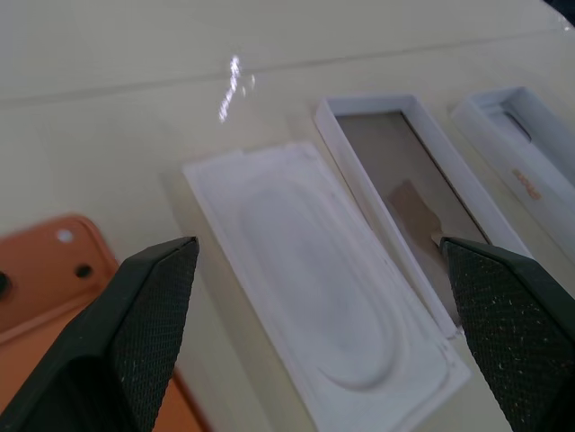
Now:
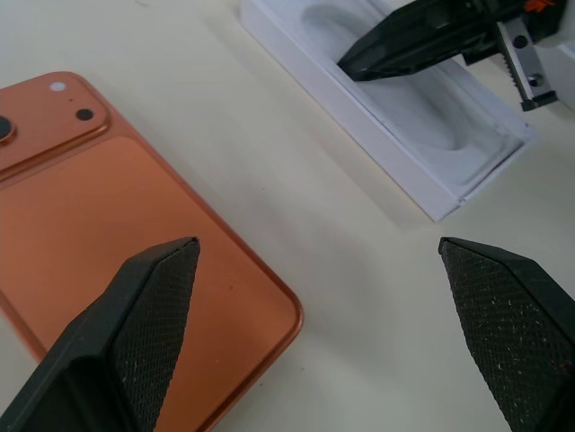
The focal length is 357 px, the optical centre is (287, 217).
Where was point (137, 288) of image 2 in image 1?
on the gripper
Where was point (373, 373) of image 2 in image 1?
out of view
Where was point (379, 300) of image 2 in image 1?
out of view
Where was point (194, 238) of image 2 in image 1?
on the gripper
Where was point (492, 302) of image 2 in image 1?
on the gripper
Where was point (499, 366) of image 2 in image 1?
on the gripper
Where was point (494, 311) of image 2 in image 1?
on the gripper
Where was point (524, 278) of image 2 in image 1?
on the gripper
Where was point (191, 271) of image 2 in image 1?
on the gripper
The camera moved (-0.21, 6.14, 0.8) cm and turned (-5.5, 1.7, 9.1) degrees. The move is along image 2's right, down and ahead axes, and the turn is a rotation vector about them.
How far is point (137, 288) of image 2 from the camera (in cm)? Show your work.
In image 1: it moves with the camera, so can't triangulate
Depth by eye ≈ 6.7 cm
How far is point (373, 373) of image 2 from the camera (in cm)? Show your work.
In image 1: out of view, so can't triangulate
Depth by eye ≈ 14.7 cm
